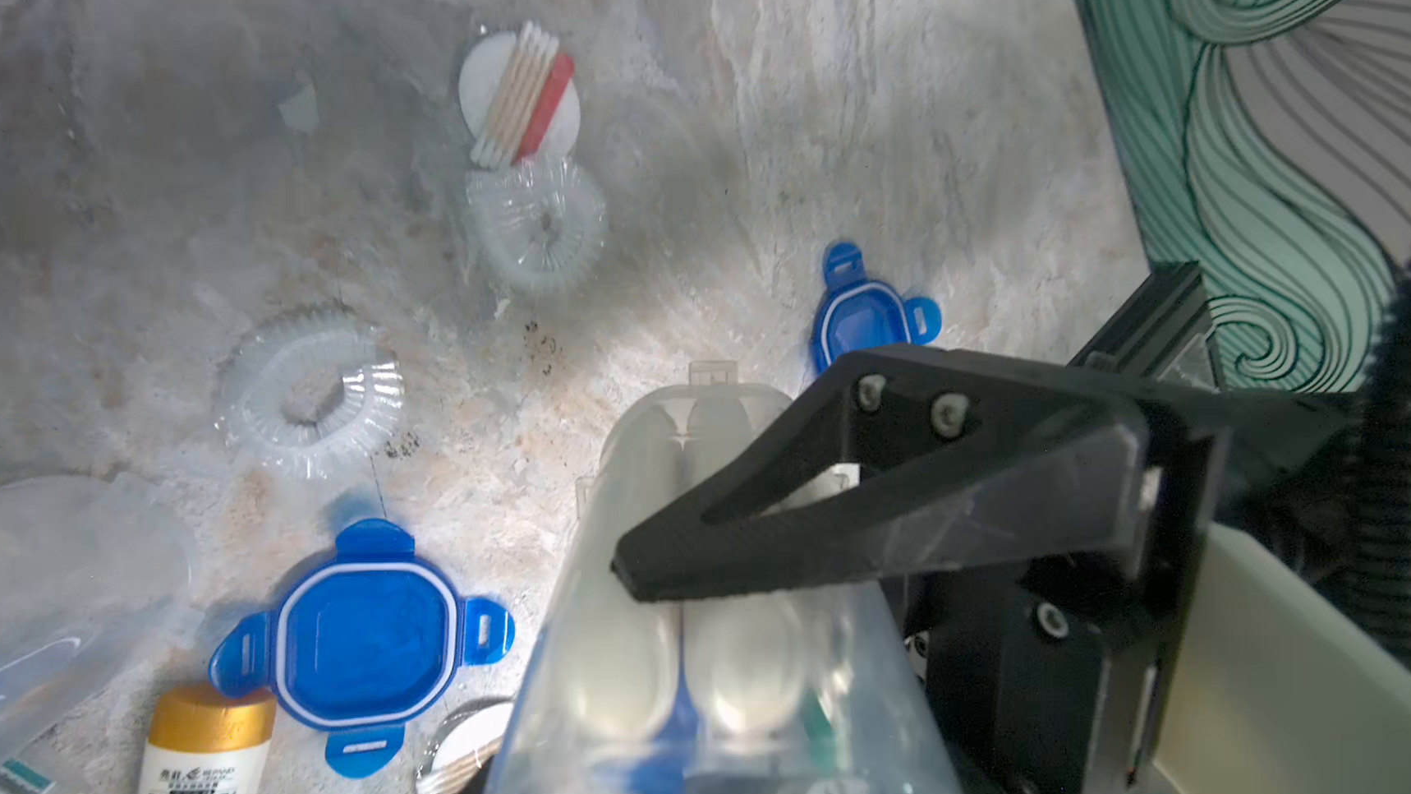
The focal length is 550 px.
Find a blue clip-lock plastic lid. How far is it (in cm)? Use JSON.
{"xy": [366, 641], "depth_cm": 27.6}
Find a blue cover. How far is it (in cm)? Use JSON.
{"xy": [865, 316], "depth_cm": 38.9}
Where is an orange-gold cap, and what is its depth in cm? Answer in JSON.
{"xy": [202, 720], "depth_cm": 23.6}
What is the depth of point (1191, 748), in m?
0.100
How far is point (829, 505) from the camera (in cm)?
8.6
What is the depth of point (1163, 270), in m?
0.563
